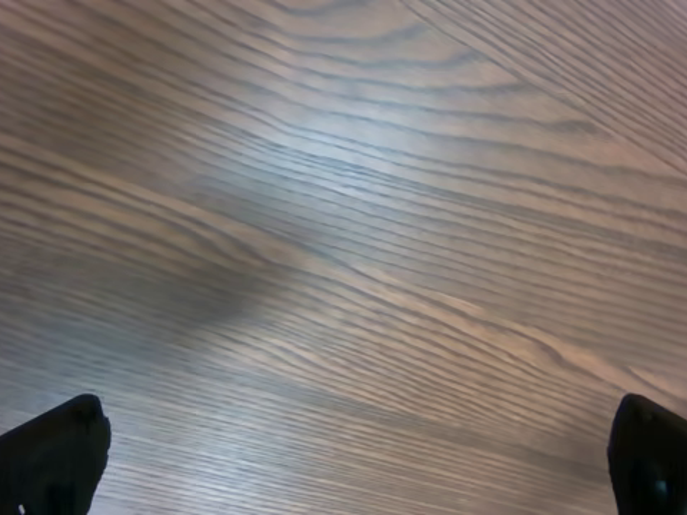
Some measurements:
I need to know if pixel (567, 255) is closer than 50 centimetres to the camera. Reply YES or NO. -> YES
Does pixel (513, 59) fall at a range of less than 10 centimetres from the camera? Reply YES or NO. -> NO
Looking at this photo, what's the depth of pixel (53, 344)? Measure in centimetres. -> 20.9 centimetres
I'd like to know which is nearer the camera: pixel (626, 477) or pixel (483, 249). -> Pixel (626, 477)
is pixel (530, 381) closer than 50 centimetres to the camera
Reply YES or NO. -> YES
